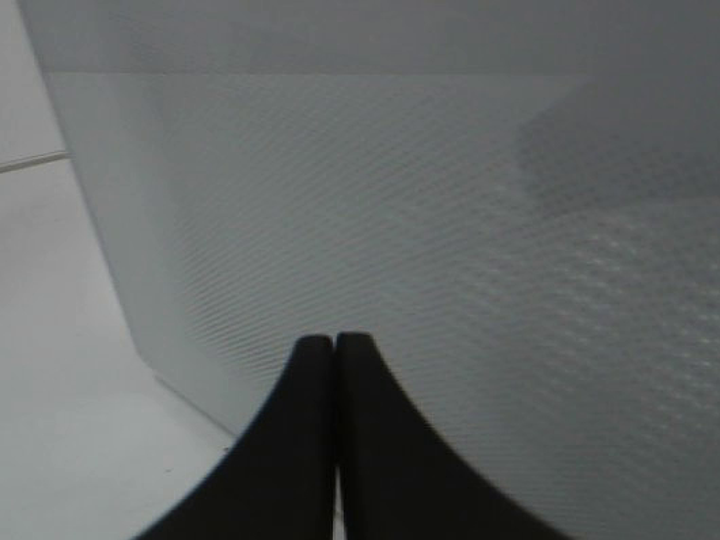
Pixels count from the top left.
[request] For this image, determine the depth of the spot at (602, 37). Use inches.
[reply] About 4.4 in.
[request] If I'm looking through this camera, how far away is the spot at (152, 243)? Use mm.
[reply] About 255 mm.
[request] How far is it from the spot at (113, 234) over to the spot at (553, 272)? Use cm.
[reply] About 19.3 cm.
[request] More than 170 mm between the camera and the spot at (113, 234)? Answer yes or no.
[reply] Yes.
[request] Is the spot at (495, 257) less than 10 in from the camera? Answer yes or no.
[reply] Yes.
